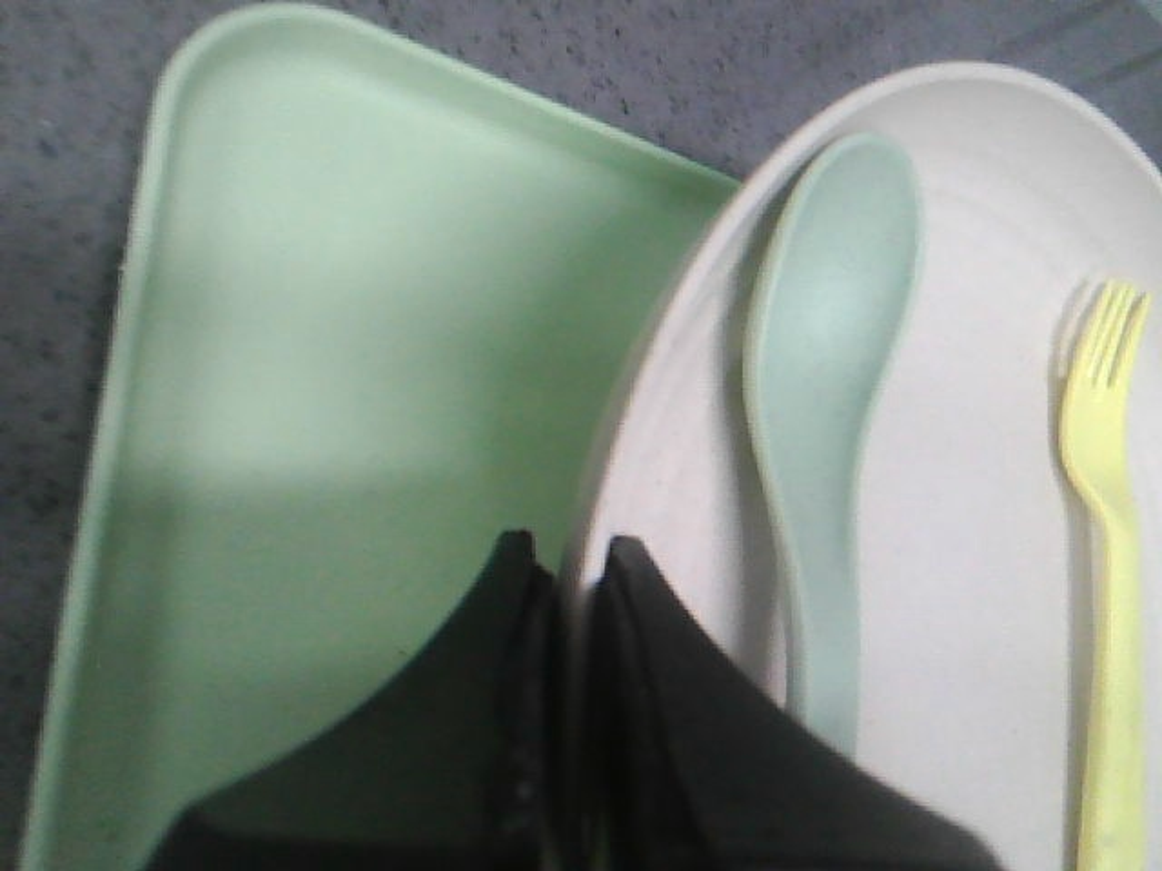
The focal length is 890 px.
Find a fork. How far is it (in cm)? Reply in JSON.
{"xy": [1112, 826], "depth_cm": 21.6}
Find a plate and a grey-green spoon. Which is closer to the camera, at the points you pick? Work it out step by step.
Plate: at (1043, 198), depth ≈ 20.6 cm
Grey-green spoon: at (837, 273), depth ≈ 17.3 cm
Depths: 17.3 < 20.6
Closer to the camera: grey-green spoon
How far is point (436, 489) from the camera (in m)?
0.189
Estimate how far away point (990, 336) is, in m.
0.211
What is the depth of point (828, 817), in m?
0.063
